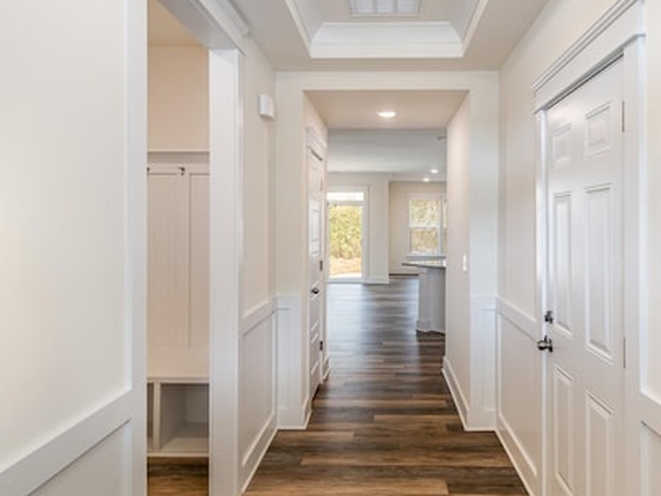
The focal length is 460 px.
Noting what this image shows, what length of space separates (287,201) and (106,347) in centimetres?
199

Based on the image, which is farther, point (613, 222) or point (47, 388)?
point (613, 222)

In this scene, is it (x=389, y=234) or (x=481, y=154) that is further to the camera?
(x=389, y=234)

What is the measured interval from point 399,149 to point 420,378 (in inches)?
173

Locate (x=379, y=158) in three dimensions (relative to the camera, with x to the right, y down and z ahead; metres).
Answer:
(0.98, -1.74, 8.60)

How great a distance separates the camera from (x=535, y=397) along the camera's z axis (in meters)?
2.33

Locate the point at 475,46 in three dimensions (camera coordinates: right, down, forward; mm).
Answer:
(869, -1204, 2574)

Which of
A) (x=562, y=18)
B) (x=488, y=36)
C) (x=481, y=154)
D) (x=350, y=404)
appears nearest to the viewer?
(x=562, y=18)

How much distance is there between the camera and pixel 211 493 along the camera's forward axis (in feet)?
8.24

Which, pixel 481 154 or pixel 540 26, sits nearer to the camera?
pixel 540 26

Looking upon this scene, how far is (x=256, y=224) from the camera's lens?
2.78 metres

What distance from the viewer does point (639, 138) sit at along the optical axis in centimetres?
128

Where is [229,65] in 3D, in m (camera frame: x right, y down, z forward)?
(-0.51, -0.95, 2.37)

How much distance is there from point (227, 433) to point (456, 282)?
210cm

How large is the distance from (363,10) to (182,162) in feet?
4.93

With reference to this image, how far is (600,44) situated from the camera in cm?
150

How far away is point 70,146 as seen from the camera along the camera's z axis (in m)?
1.19

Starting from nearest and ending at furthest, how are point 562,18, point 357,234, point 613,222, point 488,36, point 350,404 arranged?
1. point 613,222
2. point 562,18
3. point 488,36
4. point 350,404
5. point 357,234

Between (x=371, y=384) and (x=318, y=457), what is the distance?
1351 millimetres

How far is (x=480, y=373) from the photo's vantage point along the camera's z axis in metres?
3.14

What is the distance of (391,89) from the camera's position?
3085 mm

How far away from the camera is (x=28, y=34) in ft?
3.45

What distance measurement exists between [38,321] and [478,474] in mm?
2412
